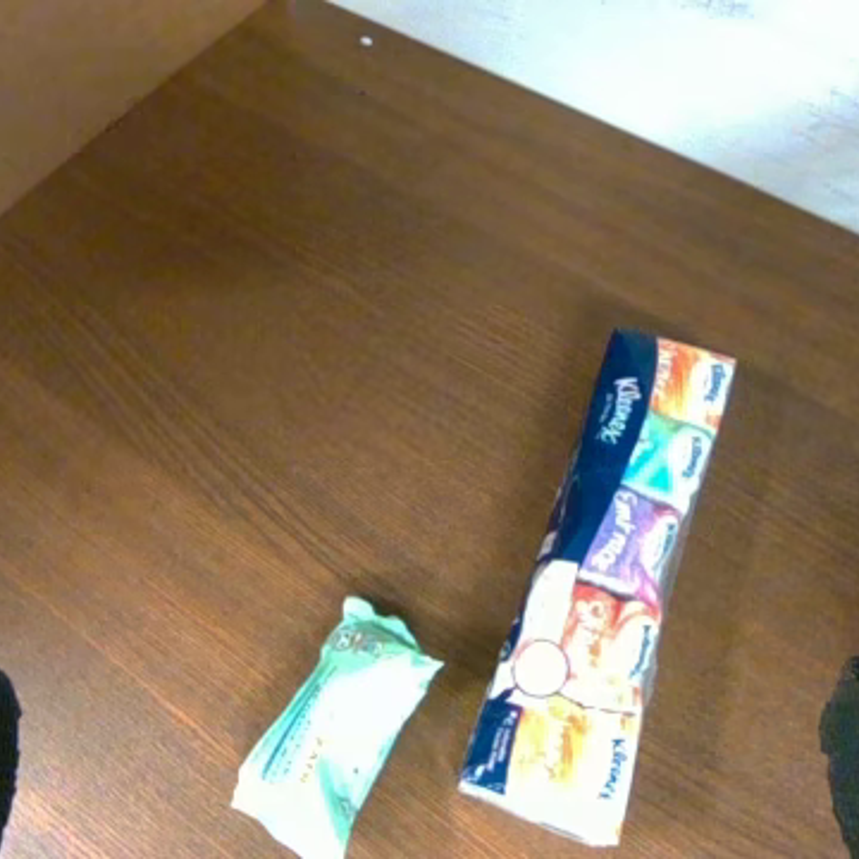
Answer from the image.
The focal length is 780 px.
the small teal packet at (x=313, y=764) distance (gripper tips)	12 inches
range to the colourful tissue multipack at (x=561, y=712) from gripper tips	11 inches
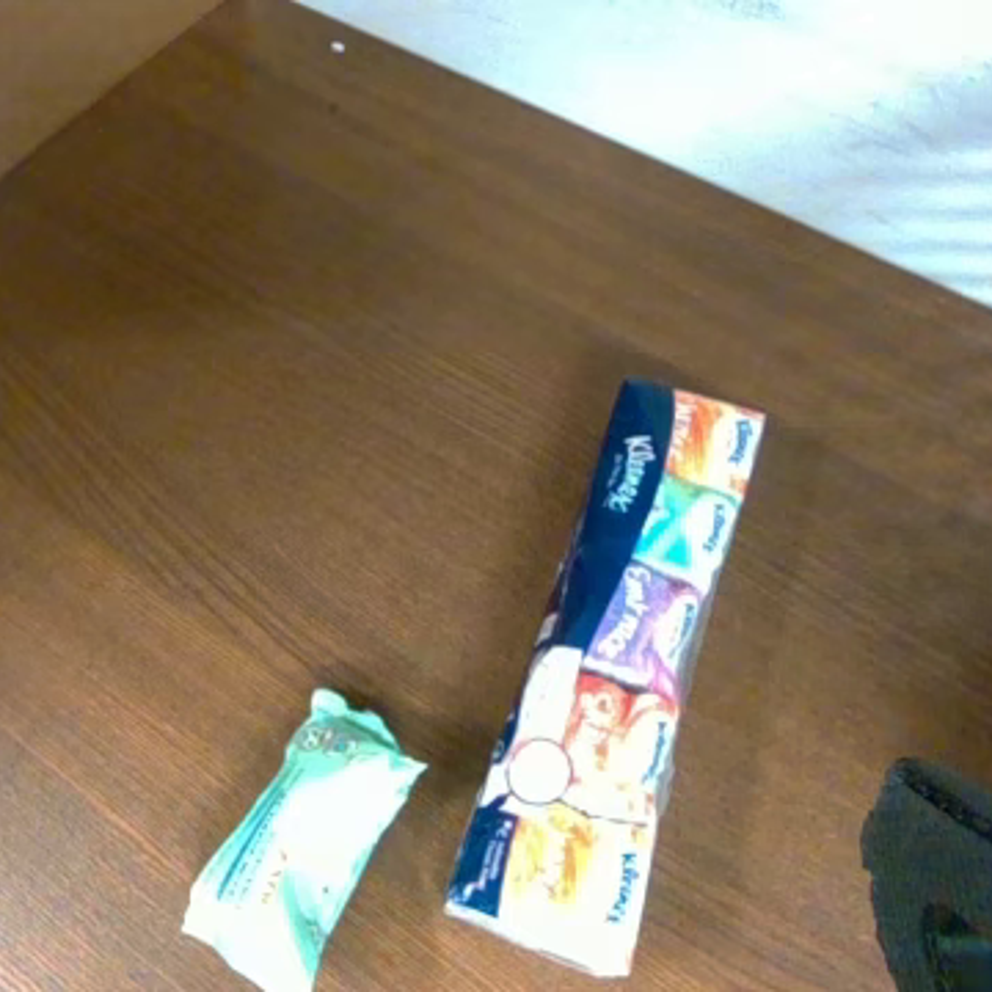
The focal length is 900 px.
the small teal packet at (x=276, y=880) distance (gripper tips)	12 inches
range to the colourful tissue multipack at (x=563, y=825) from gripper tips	11 inches
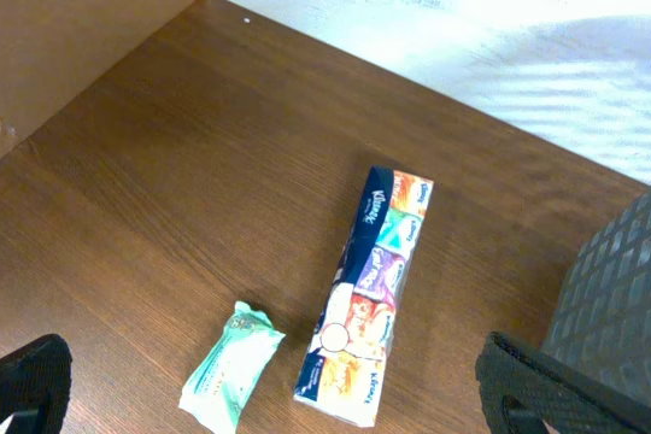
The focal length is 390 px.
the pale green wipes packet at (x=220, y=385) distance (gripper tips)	12 inches
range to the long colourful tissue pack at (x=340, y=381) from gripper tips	11 inches
